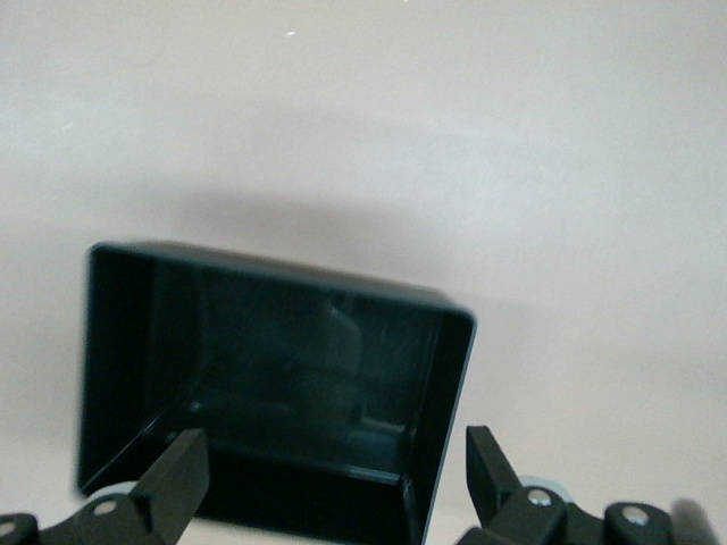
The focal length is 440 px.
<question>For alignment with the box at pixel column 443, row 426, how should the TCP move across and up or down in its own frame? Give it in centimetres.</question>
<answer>right: 8.2; down: 10.3</answer>
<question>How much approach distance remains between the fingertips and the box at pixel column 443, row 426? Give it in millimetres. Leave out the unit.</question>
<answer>218</answer>
